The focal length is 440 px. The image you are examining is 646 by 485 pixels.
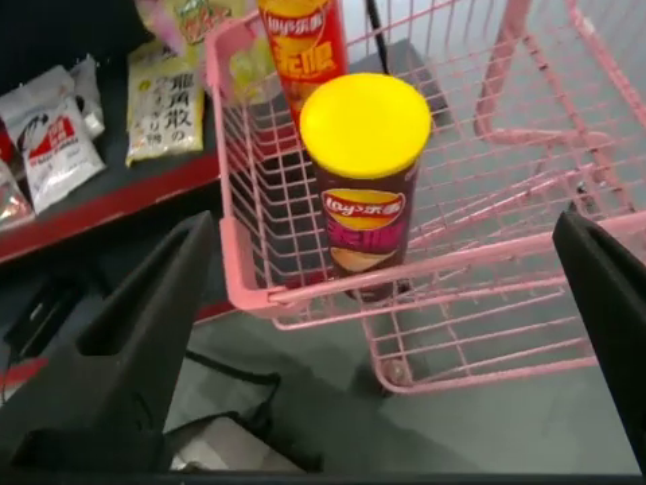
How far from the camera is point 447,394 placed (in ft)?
3.042

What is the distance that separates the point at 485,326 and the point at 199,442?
23.21 inches

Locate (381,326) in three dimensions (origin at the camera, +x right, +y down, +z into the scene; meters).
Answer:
(0.127, 0.184, 0.948)

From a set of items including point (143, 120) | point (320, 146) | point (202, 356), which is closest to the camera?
point (320, 146)

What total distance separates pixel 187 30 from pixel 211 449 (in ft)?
2.167

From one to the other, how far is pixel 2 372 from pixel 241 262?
3.829ft

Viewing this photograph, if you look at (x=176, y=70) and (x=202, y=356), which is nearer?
(x=176, y=70)

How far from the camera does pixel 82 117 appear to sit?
749mm

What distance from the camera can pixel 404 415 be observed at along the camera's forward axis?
3.091 ft

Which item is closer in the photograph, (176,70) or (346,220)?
(346,220)

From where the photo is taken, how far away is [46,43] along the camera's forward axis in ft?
2.648

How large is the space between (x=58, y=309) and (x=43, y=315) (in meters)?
0.040

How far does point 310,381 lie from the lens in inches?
40.20

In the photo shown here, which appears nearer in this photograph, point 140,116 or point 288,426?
point 140,116

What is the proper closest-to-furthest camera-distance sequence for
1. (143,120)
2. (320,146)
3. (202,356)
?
(320,146)
(143,120)
(202,356)

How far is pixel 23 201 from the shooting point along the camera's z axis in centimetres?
75.1

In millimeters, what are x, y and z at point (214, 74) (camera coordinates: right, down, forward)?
(-102, -157, 421)

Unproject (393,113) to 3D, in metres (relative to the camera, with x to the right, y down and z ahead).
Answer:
(0.037, -0.068, 0.232)

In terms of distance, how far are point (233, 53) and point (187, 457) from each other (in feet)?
2.186

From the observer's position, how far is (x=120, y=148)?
742 millimetres

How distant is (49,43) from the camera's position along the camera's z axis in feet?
2.650

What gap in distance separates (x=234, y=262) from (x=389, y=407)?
0.750 m

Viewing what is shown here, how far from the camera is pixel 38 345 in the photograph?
1148 millimetres
